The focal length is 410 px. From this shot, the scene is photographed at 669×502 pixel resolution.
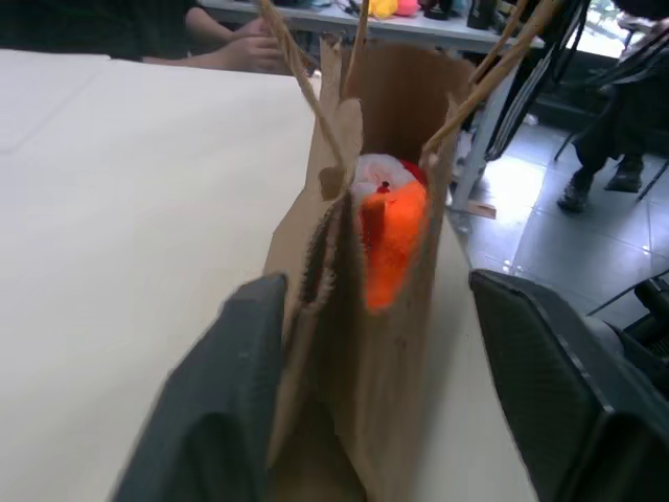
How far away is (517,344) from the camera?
0.248 feet

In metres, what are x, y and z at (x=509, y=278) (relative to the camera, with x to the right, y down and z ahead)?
(0.037, 0.005, 0.087)

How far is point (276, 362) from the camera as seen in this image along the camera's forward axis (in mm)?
78

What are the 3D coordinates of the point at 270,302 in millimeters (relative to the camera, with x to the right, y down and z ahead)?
(-12, 9, 78)

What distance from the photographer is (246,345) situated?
67 mm

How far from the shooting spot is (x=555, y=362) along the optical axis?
2.53 inches

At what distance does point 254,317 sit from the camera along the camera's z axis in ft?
0.24

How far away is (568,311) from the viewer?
0.236ft

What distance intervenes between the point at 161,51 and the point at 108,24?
0.371 feet

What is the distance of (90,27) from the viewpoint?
2.852 ft

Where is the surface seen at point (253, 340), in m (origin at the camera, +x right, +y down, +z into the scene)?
(-0.013, 0.014, 0.067)

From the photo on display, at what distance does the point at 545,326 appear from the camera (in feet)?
0.22

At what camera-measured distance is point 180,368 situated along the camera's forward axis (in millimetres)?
65
